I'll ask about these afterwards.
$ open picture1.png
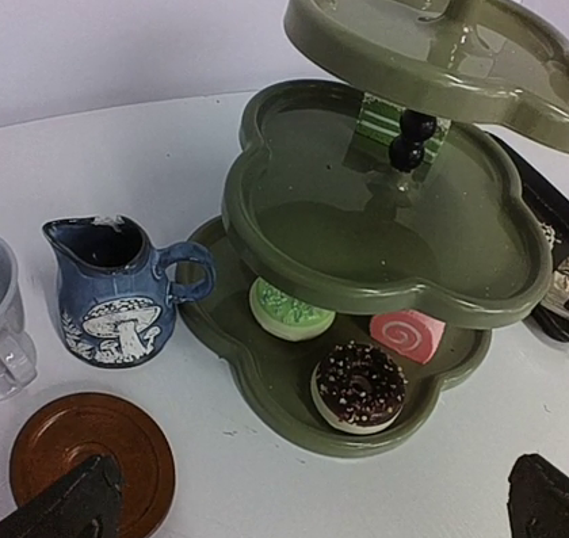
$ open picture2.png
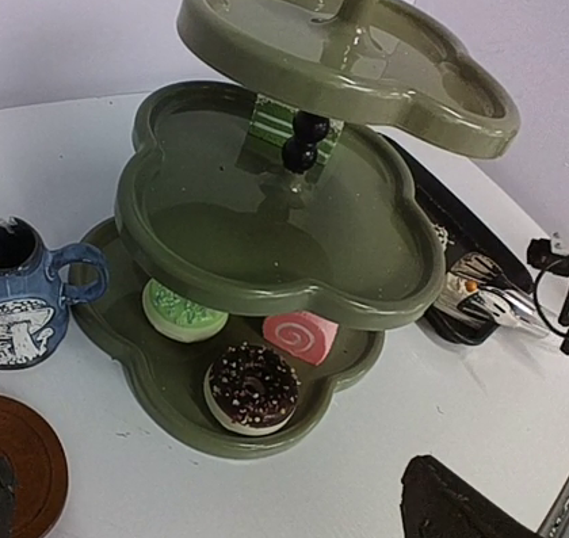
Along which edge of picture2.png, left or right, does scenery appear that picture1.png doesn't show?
Right.
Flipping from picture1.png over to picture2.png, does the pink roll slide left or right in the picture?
Left.
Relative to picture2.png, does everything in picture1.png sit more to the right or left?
Right.
